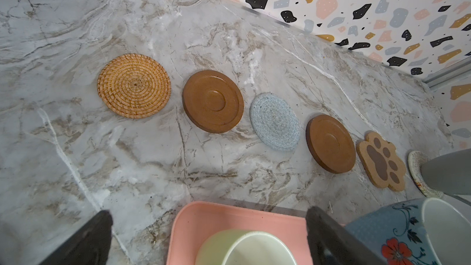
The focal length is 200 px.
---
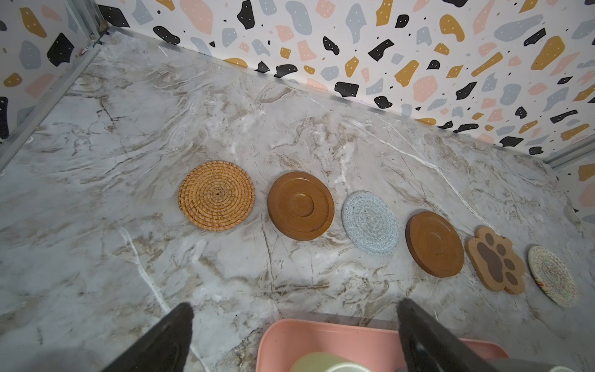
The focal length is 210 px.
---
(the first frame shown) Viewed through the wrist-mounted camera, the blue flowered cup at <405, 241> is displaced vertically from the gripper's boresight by 0.092 m down.
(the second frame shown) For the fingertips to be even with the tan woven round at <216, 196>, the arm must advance 0.217 m.
